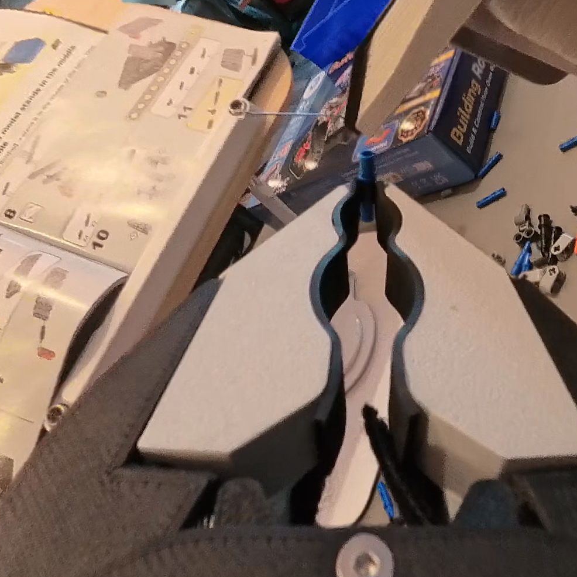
(1) Report the point-to-point distance between point 299,467 and point 119,241.
A) 24cm B) 5cm C) 52cm D) 11cm
Solution: A
(2) For this image, is the camera closer to point 387,512 or not, when compared with point 107,511?
A) No B) Yes
Solution: A
(3) How far does the camera sit from point 127,425?
A) 8cm B) 15cm
Solution: A
(4) Please tell me the depth of point 520,295 as seen from the camera.
A) 8cm B) 13cm
Solution: A
(5) Estimate how far point 387,512 lies from point 107,511 in the physical scene.
A) 15cm B) 25cm
Solution: B
(6) Who's farther from the camera here, point 119,241 or point 299,467?
A) point 119,241 B) point 299,467
Solution: A
